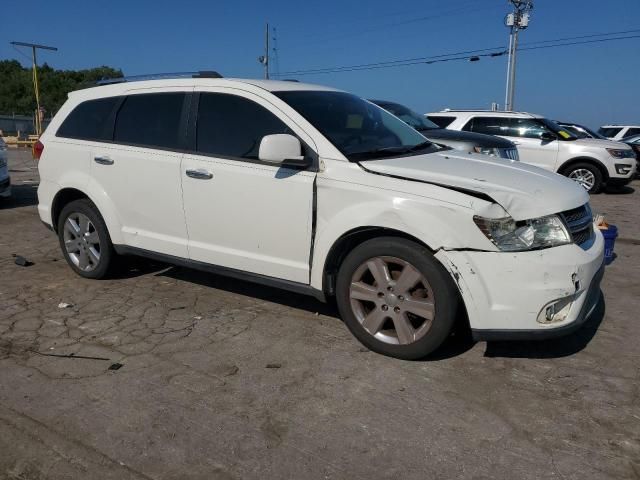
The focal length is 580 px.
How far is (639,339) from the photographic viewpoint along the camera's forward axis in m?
4.12

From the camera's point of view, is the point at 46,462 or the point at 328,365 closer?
the point at 46,462

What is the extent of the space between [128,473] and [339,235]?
1.86 metres

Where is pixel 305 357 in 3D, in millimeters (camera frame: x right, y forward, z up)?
(-95, 3801, -771)

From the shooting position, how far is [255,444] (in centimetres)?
283

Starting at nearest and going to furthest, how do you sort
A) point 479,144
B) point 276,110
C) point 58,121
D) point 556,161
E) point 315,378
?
1. point 315,378
2. point 276,110
3. point 58,121
4. point 479,144
5. point 556,161

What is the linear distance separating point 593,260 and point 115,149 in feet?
12.5

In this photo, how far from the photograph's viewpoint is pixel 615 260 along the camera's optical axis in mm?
6402

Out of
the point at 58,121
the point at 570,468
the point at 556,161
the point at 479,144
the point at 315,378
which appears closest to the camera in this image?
the point at 570,468

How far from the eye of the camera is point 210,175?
169 inches

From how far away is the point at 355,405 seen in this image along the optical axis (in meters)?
3.19

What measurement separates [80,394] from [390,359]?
1.87 metres

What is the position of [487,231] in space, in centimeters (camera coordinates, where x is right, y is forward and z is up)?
(95, 330, 5)

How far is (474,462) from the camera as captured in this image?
2.69 m

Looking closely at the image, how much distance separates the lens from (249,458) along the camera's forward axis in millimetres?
2725

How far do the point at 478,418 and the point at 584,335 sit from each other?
5.15 feet

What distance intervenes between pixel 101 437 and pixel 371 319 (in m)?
1.74

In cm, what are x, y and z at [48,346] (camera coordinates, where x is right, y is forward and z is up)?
(-186, 396, -73)

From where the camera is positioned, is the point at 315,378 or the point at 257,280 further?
the point at 257,280

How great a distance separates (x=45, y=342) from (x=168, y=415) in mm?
1470

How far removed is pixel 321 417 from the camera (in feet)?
10.1

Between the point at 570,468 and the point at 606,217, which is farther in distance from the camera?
the point at 606,217

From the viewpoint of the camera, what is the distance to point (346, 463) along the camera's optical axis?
2.69 meters
